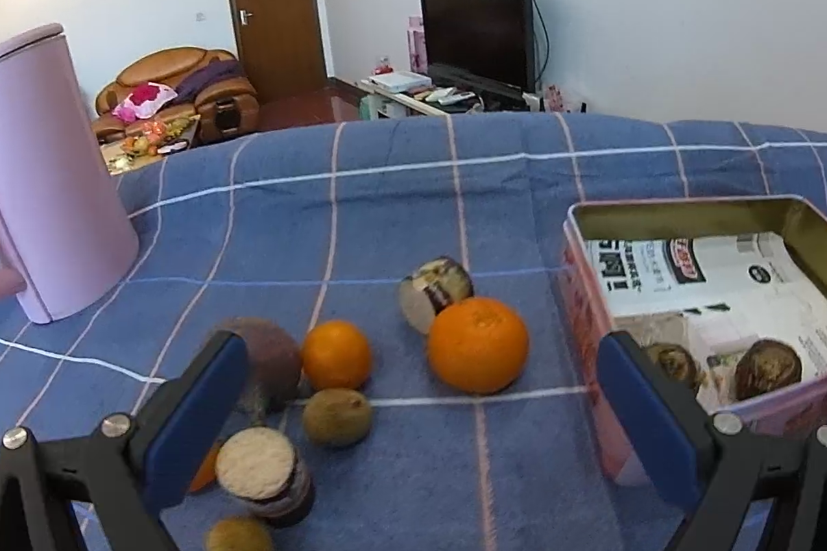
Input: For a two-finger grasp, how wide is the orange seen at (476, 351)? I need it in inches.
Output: 1.8
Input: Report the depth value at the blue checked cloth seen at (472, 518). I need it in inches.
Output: 5.1
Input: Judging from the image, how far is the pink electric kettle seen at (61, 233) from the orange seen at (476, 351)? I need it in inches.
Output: 11.9
